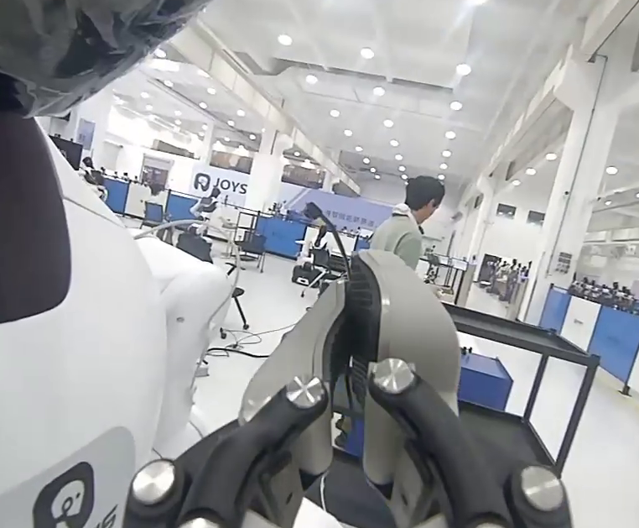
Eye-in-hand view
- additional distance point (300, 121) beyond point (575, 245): 2.08 metres
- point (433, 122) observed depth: 6.40 metres
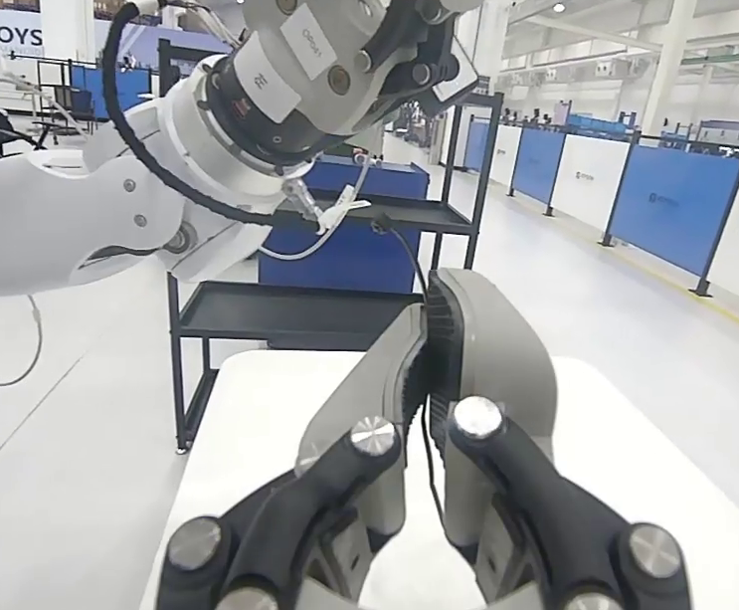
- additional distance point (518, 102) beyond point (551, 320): 3.49 metres
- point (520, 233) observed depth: 4.91 metres
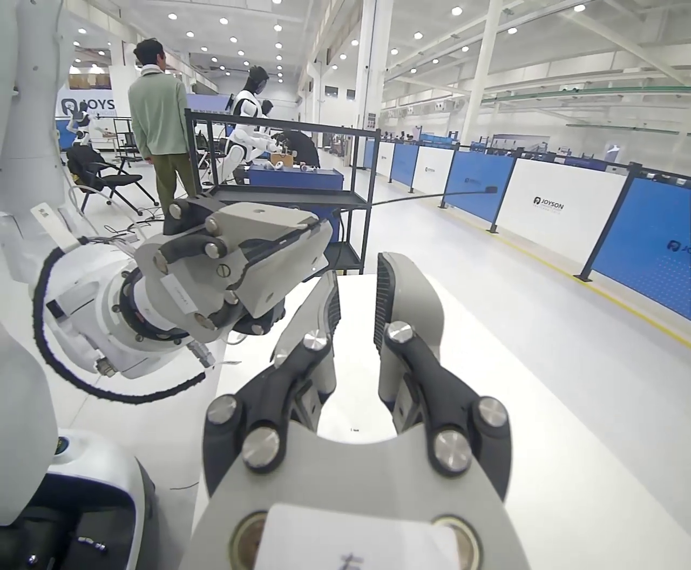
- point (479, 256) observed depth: 3.09 metres
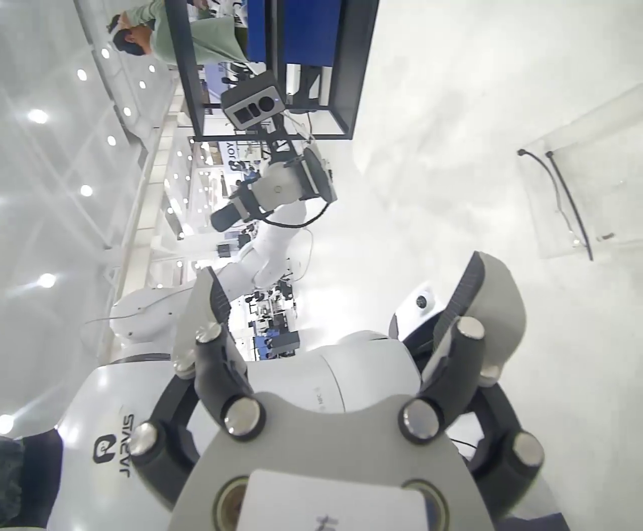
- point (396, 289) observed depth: 1.60 metres
